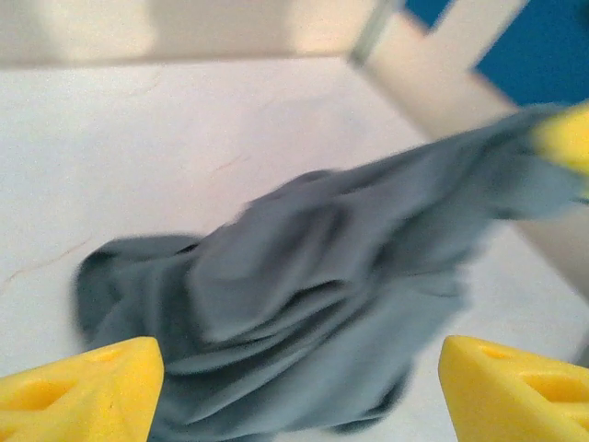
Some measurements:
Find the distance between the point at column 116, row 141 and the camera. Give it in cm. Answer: Approx. 43.7 cm.
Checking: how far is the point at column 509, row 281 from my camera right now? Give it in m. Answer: Approx. 0.552 m.
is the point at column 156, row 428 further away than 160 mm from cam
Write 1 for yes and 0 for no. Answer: 1
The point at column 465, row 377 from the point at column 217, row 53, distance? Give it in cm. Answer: Approx. 65.4 cm.
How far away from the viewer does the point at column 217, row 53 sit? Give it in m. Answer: Approx. 0.623 m.
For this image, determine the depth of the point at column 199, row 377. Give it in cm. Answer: Approx. 25.7 cm.
